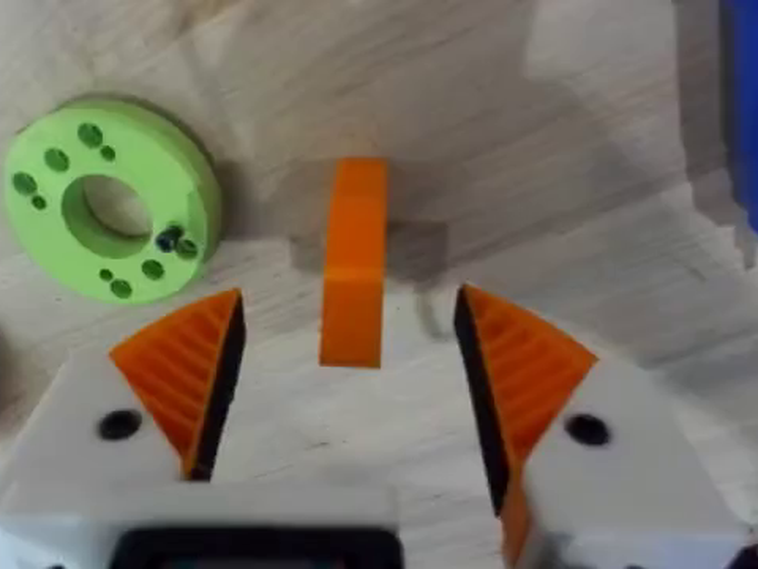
need width of the bright green disc
(in centimeters)

8.8

Where along the depth axis is the bright green disc, counting from the camera (centimeters)?

22.2

